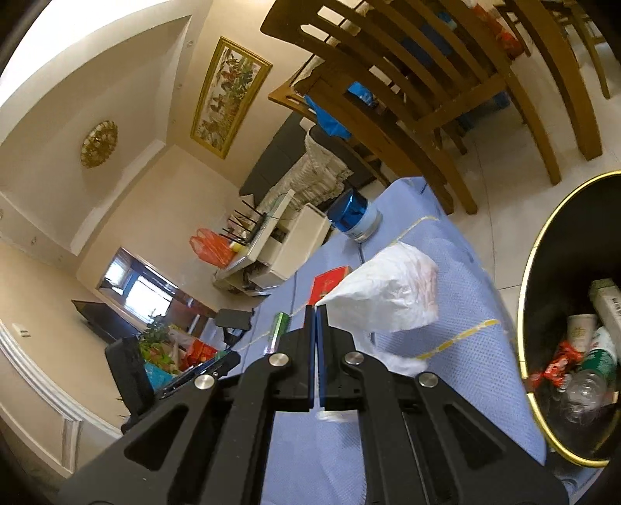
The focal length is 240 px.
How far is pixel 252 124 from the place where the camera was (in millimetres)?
2607

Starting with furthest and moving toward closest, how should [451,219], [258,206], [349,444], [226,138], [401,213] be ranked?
[258,206]
[226,138]
[451,219]
[401,213]
[349,444]

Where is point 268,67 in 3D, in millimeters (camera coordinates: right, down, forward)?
(-454, -1864, 1882)

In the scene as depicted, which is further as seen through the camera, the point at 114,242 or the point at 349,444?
the point at 114,242

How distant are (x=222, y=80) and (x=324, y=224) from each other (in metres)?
2.182

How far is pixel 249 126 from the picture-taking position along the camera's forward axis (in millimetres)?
2643

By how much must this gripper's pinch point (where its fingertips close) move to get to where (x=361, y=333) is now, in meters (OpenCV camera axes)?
(0.029, 0.014, 0.010)

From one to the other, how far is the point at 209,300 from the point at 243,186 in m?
1.778

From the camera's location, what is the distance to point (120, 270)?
277.2 cm

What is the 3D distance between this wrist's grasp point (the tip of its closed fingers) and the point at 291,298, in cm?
34.4

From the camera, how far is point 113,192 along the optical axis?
104.50 inches

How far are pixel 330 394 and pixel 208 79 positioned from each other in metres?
3.243

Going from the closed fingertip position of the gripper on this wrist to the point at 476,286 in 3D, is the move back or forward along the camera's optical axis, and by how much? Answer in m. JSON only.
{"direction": "forward", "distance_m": 0.039}

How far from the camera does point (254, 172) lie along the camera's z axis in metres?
3.053

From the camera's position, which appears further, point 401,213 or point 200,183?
point 200,183

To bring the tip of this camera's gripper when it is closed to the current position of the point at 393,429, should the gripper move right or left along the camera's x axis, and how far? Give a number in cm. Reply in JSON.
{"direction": "right", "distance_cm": 2.0}

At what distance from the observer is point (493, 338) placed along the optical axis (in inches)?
5.02

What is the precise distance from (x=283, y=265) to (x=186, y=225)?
2.542 meters

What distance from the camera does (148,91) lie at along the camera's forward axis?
2170mm

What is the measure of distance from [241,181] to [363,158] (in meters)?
2.826

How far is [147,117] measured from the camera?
2544mm

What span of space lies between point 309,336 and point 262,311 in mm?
499

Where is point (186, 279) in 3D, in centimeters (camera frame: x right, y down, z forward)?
(-184.2, 41.8, 314.1)

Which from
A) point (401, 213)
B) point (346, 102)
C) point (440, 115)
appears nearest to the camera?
point (401, 213)

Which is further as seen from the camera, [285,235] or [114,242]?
[114,242]

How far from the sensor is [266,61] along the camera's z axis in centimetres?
181.8

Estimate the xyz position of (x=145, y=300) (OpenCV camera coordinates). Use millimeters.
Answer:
(-2570, 767, 2960)
